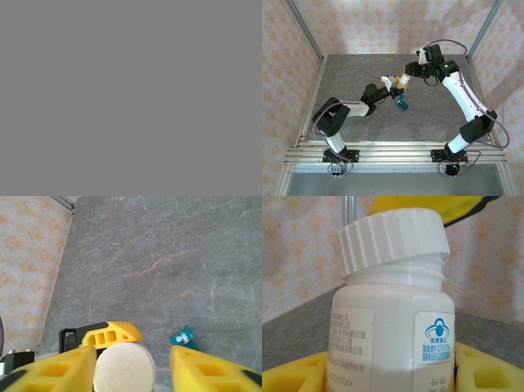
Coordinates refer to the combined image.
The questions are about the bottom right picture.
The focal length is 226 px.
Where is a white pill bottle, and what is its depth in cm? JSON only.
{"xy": [389, 337], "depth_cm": 6.0}
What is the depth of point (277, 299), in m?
0.568
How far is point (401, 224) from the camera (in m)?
0.066
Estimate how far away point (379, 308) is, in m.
0.062
